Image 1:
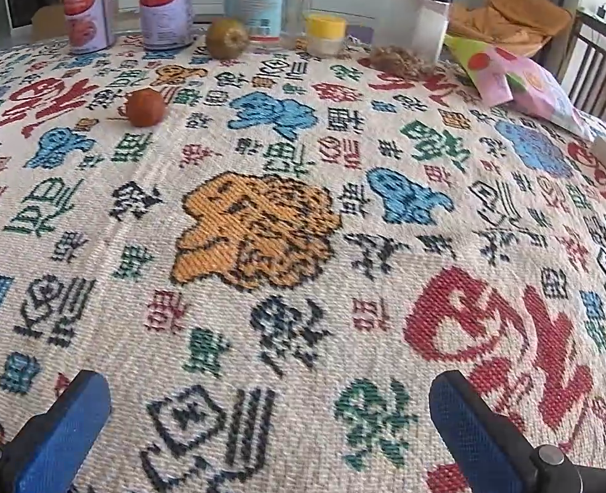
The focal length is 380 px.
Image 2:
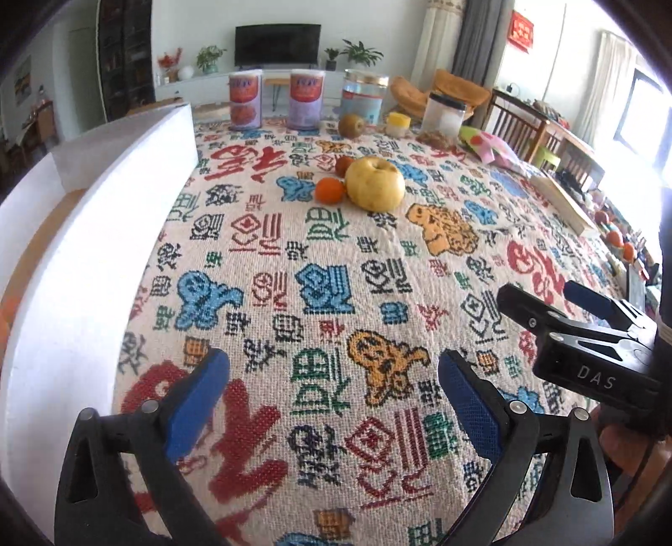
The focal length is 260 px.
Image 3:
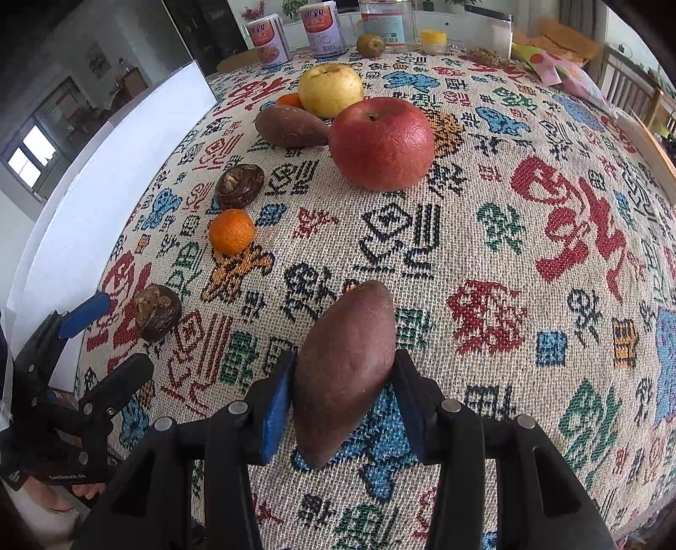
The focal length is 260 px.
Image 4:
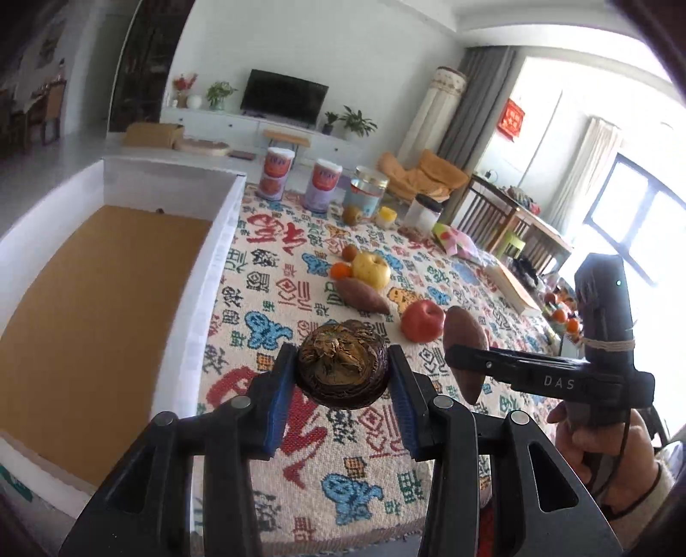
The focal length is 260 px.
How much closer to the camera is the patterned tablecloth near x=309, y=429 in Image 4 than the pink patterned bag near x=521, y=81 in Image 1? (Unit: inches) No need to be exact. 5 inches
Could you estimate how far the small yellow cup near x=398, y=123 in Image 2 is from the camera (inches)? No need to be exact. 18 inches
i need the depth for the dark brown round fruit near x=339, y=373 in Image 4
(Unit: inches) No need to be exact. 4 inches
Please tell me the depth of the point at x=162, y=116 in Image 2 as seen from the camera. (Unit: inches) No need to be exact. 9 inches
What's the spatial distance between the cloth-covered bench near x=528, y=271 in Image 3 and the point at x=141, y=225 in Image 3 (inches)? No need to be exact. 14 inches
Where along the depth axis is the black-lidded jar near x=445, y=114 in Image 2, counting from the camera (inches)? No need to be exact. 16 inches
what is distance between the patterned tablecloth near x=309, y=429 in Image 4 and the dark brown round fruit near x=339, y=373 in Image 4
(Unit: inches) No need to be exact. 7 inches
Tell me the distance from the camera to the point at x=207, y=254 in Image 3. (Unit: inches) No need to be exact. 7 inches
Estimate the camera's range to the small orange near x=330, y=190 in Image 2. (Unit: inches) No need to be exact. 11 inches
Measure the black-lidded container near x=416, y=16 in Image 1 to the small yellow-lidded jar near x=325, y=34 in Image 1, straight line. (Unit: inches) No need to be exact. 4 inches
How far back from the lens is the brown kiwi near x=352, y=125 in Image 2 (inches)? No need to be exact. 16 inches
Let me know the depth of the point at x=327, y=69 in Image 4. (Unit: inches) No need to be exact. 85 inches
